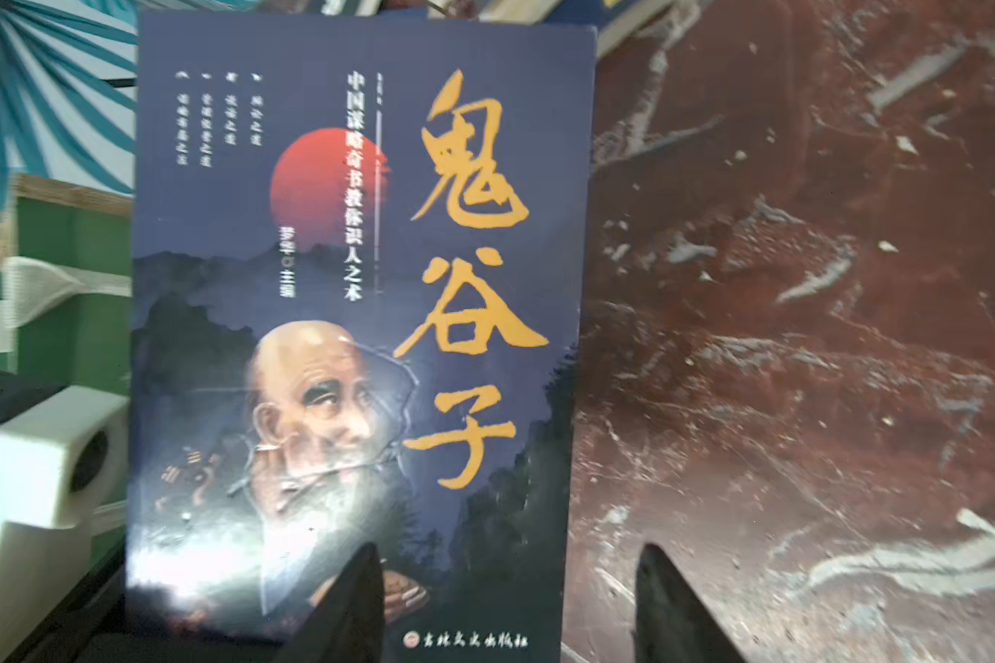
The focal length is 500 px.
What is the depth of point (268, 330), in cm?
16.2
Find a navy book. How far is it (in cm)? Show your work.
Location: (365, 157)
Edge pixels: (132, 337), (574, 358)
Size in the image = √((574 − 132)² + (358 − 337)²) = 442 px
Physical size ≈ 14.3 cm
Distance from the camera = focal length × physical size / size in the image = 500 × 14.3 / 442 = 16.2 cm
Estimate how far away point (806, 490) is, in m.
0.220
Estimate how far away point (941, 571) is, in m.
0.190
